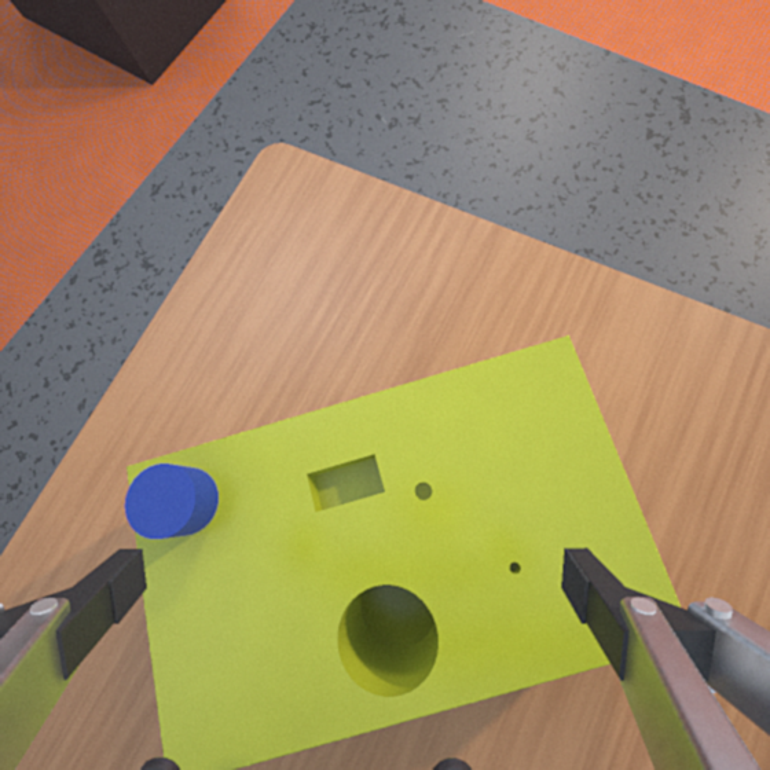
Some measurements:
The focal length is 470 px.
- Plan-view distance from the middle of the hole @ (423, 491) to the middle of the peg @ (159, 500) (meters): 0.11 metres
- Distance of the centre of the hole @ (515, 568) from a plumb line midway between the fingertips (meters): 0.06 metres
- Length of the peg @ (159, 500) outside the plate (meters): 0.02 metres
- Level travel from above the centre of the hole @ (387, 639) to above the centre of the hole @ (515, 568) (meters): 0.06 metres
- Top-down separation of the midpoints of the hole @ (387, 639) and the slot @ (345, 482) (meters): 0.07 metres
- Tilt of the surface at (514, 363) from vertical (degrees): 90°
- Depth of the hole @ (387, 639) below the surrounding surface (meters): 0.07 metres
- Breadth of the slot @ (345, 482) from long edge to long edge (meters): 0.02 metres
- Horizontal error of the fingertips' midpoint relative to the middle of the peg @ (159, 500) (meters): 0.09 metres
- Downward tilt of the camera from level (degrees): 75°
